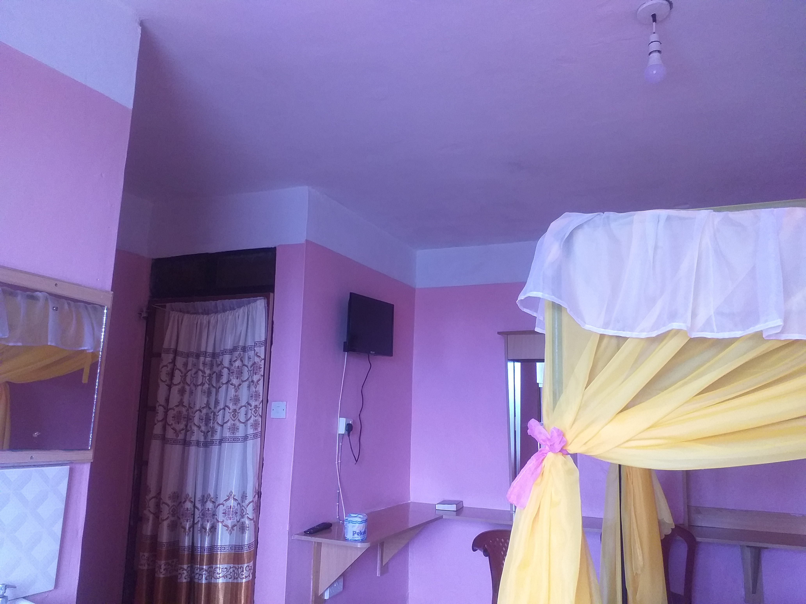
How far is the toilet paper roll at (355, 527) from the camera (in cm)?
304.9
